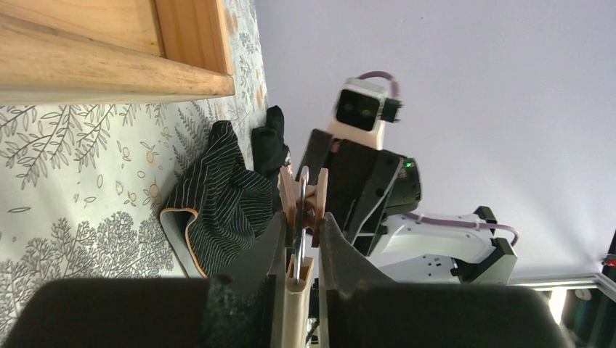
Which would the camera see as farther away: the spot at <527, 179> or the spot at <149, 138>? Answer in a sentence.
The spot at <527, 179>, it's more distant.

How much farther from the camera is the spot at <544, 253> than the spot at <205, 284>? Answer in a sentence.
The gap is 90 cm.

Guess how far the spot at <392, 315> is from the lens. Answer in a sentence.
I'd say 3 cm.

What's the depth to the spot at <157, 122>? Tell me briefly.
Looks like 24 cm.

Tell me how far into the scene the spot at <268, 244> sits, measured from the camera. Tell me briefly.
10 cm.

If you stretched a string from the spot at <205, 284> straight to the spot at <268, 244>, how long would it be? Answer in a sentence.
I'd say 6 cm.

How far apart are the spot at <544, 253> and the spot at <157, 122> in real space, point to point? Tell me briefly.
Around 112 cm, point to point.

